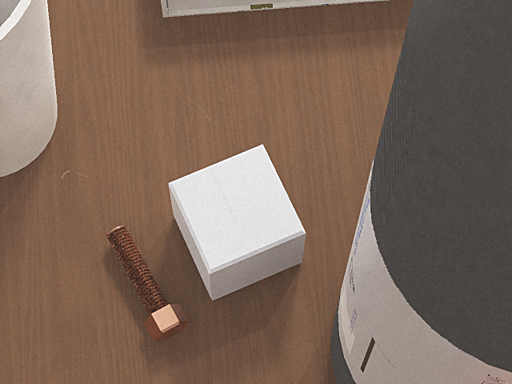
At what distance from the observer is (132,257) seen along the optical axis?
45.5 centimetres

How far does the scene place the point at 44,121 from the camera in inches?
18.08

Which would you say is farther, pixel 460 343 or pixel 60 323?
pixel 60 323

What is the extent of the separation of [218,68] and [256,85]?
0.053ft

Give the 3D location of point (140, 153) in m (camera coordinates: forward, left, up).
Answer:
(0.480, 0.044, 0.015)

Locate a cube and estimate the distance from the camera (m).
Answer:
(238,222), 0.433 m

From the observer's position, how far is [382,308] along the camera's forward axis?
0.325 meters

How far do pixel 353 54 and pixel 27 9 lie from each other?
15.9 centimetres

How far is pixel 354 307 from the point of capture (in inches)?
14.43

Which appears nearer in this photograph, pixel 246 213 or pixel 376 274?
pixel 376 274

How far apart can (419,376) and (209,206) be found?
122mm

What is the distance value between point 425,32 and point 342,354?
0.201 m

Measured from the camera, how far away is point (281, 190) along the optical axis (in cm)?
43.7

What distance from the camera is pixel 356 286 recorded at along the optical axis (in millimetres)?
354

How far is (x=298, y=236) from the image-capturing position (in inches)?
17.02

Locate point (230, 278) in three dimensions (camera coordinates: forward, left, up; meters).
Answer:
(0.442, 0.009, -0.030)

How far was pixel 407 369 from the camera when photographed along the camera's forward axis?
0.340 metres

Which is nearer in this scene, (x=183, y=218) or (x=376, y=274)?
(x=376, y=274)
